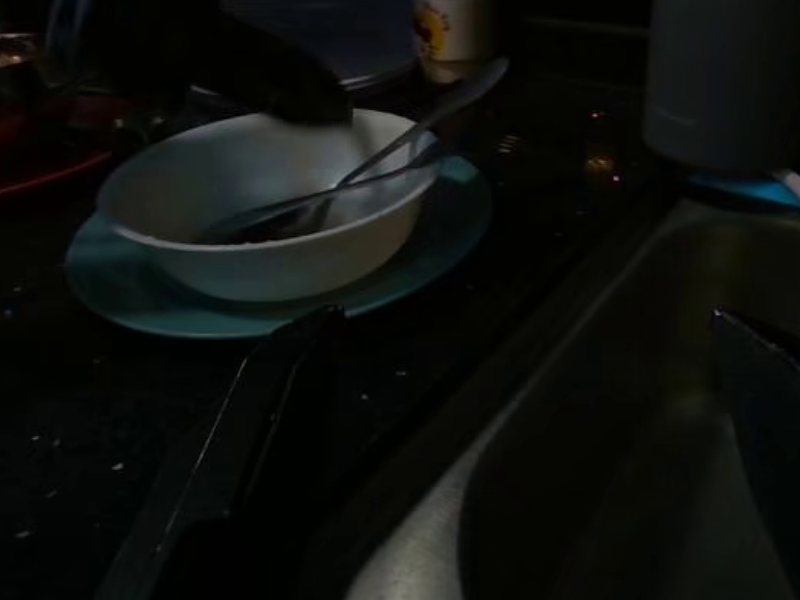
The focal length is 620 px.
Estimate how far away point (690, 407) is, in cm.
46.1
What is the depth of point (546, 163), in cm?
42.3
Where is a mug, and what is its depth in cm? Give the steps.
Pixel: (452, 28)
Edges: (416, 35), (497, 30)
Size in pixels = sqrt((497 - 416)^2 + (35 - 30)^2) = 81 px
Actual size ≈ 7.6 cm
Distance = focal length * actual size / size in pixels = 620 * 7.6 / 81 = 58.2 cm
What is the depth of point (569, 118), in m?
0.494
